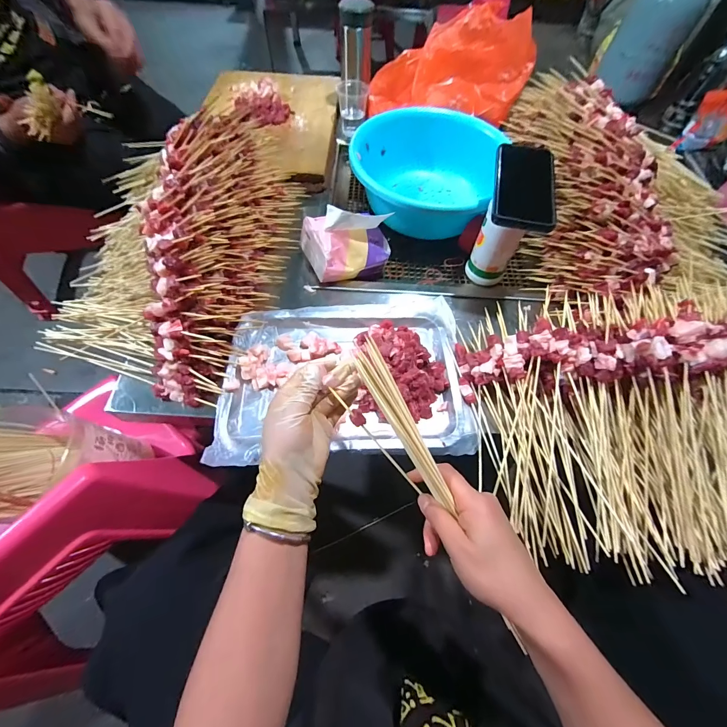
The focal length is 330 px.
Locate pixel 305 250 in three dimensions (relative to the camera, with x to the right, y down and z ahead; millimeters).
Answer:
(-96, -186, 542)

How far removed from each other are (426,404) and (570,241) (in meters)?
0.35

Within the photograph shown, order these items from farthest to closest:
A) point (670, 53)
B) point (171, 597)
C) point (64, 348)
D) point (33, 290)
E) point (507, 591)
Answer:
point (670, 53)
point (33, 290)
point (64, 348)
point (171, 597)
point (507, 591)

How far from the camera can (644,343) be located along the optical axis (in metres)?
0.35

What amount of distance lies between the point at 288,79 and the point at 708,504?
110.6cm

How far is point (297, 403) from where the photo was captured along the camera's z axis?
0.31 meters

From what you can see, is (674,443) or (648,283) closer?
(674,443)

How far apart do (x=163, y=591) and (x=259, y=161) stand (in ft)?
2.10

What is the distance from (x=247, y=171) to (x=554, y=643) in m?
0.72

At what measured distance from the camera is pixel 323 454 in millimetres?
326

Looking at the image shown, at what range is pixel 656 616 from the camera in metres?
0.41

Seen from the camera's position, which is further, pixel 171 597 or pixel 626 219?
pixel 626 219

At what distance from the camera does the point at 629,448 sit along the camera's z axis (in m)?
0.39

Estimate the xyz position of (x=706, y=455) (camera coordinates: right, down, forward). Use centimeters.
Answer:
(39.8, 10.7, 38.3)

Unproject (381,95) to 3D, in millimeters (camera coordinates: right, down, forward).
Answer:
(41, -623, 766)

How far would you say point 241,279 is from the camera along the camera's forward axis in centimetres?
50.3

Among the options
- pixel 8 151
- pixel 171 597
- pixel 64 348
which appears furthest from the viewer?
pixel 8 151

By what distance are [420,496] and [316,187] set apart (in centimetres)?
58.9

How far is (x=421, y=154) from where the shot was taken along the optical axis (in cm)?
67.2

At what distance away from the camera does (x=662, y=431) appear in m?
0.39

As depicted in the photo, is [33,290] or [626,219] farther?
[33,290]

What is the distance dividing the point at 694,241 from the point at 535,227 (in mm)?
364

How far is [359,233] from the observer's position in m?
0.52
